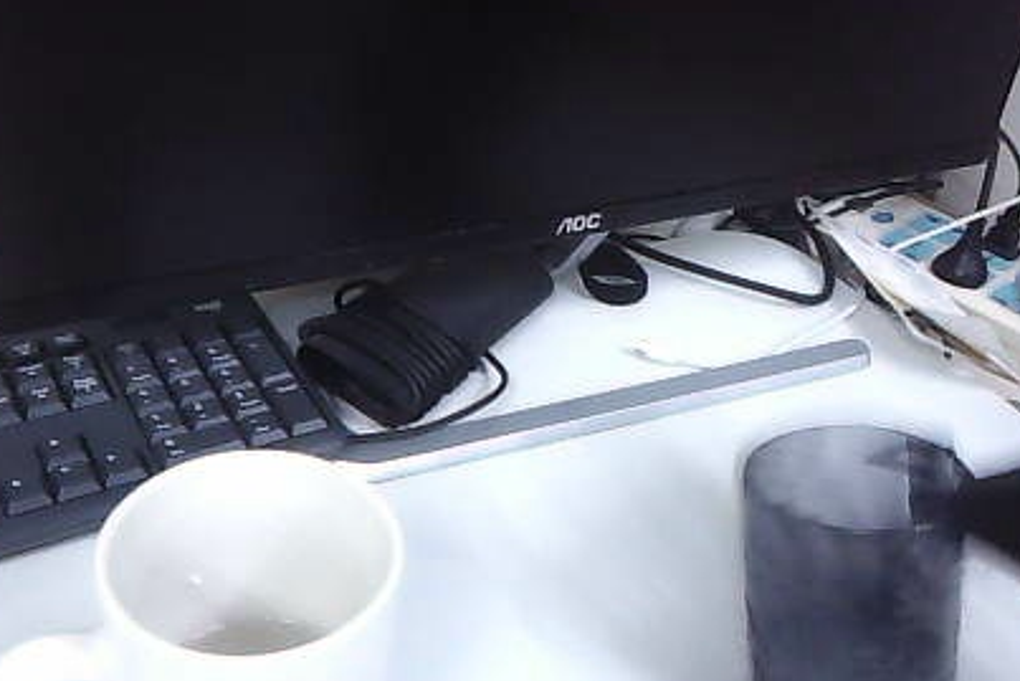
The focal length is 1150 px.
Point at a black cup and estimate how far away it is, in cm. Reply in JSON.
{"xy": [889, 636], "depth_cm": 38.5}
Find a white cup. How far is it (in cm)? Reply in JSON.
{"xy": [249, 570], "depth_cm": 37.7}
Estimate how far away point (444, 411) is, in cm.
56.5
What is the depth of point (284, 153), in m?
0.460
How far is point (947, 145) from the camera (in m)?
0.628
